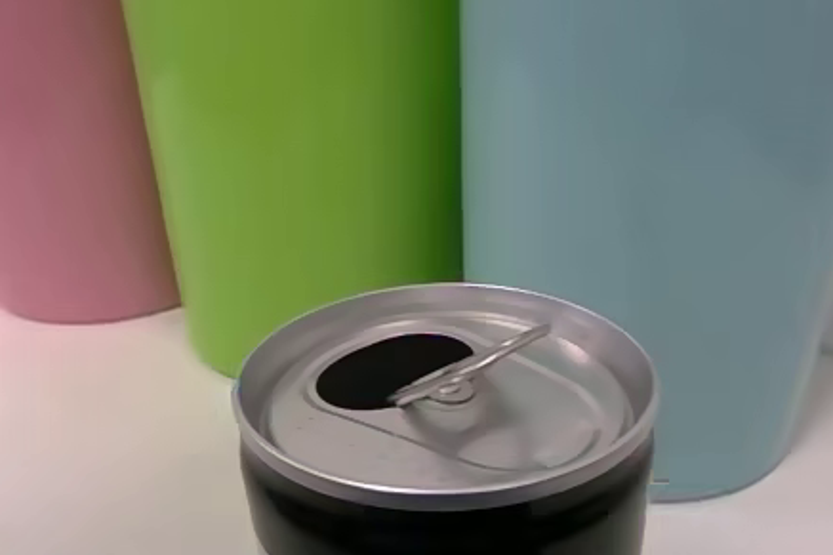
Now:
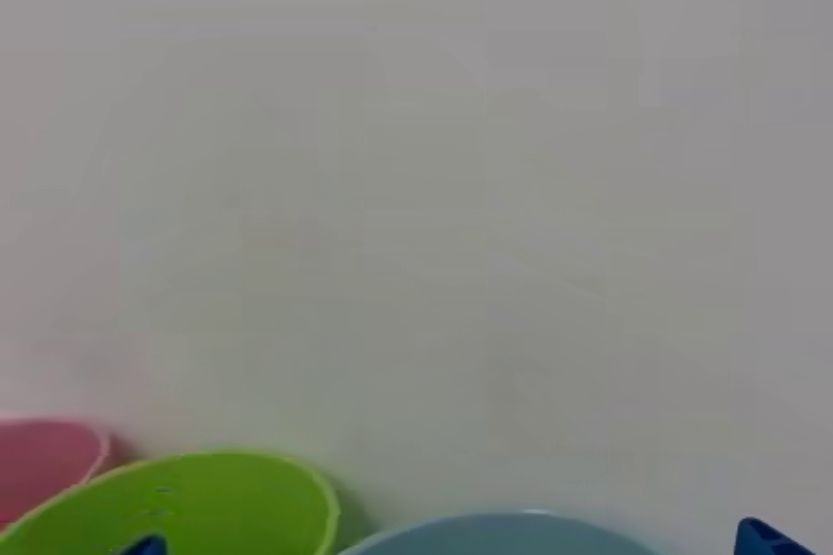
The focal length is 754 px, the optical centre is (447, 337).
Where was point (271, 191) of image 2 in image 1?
out of view
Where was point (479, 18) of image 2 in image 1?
out of view
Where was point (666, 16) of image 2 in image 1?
out of view
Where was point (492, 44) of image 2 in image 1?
out of view
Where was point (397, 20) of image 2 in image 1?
out of view
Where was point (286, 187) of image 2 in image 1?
out of view
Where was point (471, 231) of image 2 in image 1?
out of view
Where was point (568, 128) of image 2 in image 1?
out of view
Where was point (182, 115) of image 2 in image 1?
out of view
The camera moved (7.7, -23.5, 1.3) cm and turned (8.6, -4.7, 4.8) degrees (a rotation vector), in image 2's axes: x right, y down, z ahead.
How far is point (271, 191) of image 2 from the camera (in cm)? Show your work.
In image 1: out of view, so can't triangulate
Depth: about 33.9 cm
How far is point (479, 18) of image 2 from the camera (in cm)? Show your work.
In image 1: out of view, so can't triangulate
Depth: about 26.8 cm
